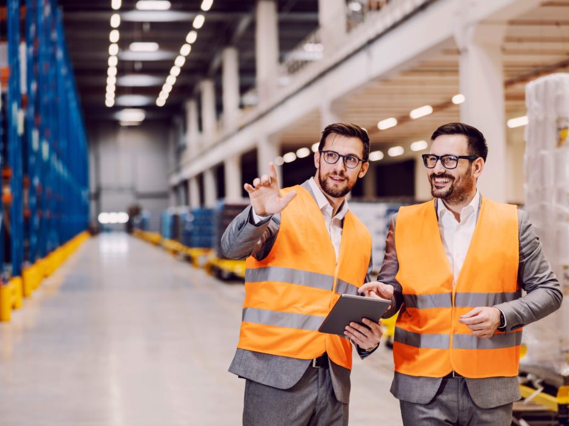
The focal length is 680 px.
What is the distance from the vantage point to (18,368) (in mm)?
7301

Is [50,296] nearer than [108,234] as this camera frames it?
Yes

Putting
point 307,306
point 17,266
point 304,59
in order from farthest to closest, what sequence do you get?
point 304,59 → point 17,266 → point 307,306

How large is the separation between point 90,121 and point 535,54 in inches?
1803

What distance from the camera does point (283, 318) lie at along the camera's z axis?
2.64 m

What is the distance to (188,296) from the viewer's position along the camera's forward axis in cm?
1378

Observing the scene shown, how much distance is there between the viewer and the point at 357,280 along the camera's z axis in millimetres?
2802

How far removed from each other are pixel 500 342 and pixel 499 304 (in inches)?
6.9

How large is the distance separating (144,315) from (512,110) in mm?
14048

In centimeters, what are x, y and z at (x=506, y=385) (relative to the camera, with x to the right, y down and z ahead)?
(87, 67, 267)

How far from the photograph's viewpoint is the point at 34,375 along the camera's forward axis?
7009 mm

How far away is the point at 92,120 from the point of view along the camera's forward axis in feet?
176

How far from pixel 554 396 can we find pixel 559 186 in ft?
4.76

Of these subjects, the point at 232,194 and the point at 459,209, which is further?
the point at 232,194

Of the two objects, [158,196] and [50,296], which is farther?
[158,196]

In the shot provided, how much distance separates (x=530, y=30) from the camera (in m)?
10.3

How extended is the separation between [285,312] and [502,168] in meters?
7.33

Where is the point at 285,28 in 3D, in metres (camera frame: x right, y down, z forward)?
(0.03, -8.02, 29.63)

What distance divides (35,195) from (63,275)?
3332 mm

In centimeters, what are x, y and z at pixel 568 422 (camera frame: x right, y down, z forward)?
(179, 132, 432)

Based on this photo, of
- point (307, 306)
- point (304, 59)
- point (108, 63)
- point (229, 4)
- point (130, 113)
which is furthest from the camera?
point (130, 113)

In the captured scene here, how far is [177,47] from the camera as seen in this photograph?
3178cm

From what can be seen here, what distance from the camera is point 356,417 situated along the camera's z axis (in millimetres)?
5530
